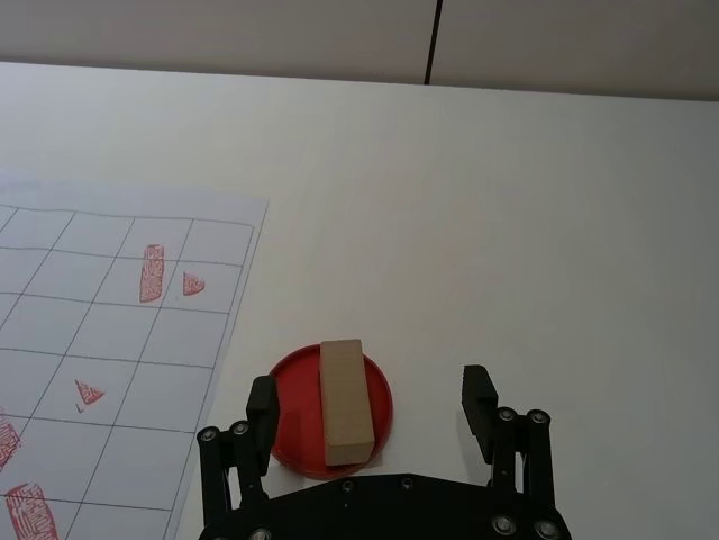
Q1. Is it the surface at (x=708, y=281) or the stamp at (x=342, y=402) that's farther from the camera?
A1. The surface at (x=708, y=281).

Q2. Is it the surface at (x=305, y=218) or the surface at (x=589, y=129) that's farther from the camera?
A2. The surface at (x=589, y=129).

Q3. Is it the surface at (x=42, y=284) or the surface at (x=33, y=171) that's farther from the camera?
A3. The surface at (x=33, y=171).

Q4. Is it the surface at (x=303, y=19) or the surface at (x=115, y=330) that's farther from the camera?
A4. The surface at (x=303, y=19).

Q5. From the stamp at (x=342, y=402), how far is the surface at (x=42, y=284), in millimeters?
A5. 196 mm.

